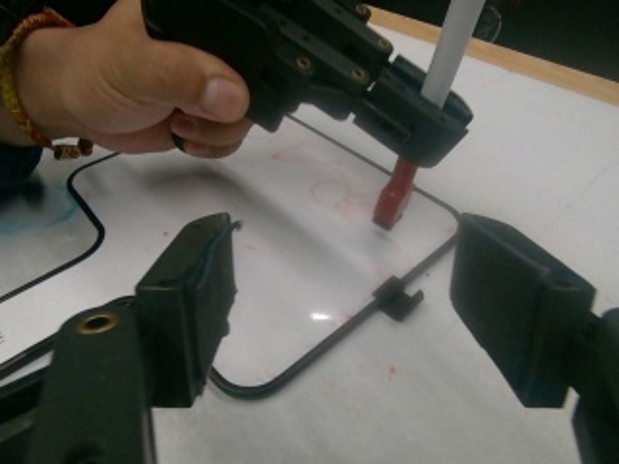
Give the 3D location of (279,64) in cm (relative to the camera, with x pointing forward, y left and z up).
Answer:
(15.4, 1.1, 6.1)

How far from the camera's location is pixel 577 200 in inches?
10.05

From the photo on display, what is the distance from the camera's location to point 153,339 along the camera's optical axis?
73 mm

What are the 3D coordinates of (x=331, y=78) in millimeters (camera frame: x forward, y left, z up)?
(157, -8, 58)

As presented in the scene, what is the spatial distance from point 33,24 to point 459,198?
240mm

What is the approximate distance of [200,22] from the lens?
15.3 cm

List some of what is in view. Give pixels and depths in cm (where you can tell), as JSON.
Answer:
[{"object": "small black clip", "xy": [399, 300], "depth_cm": 19.6}, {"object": "beaded bracelet", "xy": [12, 89]}]

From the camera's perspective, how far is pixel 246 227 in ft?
0.77

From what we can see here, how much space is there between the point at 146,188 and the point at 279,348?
141 millimetres

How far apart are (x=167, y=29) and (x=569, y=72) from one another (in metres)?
0.42

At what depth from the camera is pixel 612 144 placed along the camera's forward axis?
0.30 metres

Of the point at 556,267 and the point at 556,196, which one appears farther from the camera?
the point at 556,196

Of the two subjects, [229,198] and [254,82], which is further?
[229,198]

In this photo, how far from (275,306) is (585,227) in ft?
0.60

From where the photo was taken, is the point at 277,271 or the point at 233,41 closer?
the point at 233,41

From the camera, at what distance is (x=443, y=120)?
16.0cm

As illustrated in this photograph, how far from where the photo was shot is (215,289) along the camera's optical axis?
85 millimetres

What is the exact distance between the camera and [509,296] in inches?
2.85
